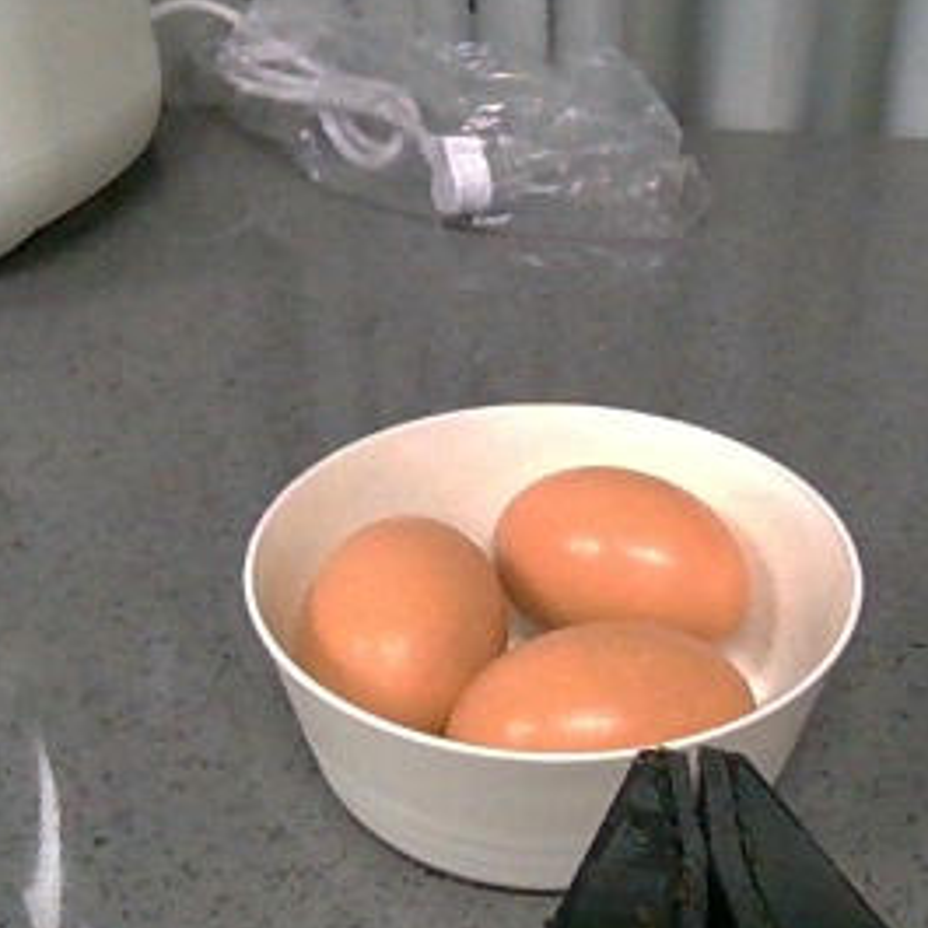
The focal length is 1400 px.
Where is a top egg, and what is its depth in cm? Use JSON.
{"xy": [600, 541], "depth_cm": 29.0}
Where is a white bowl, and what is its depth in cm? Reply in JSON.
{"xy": [492, 814], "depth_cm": 23.5}
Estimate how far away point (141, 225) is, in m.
0.547
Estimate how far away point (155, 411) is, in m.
0.417
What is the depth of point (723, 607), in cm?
29.0
